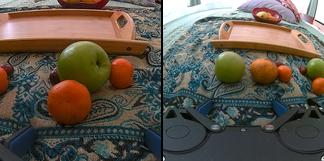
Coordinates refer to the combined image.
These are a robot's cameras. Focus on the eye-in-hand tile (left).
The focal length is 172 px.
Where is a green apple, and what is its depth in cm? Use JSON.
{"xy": [83, 66], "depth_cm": 16.5}
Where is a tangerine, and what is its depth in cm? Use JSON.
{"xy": [69, 102], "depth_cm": 14.3}
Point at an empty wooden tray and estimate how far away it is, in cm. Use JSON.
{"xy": [50, 30], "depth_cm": 34.4}
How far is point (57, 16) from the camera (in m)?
0.448
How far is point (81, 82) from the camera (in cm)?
16.8
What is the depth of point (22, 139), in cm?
11.1
